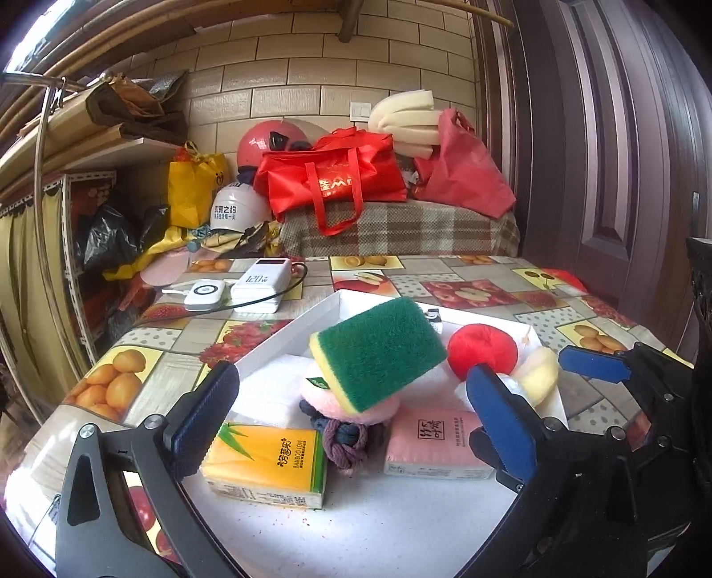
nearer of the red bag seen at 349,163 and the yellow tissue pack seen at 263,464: yellow tissue pack
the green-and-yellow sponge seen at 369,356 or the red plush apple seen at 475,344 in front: green-and-yellow sponge
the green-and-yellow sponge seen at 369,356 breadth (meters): 0.039
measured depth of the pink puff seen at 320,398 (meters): 0.148
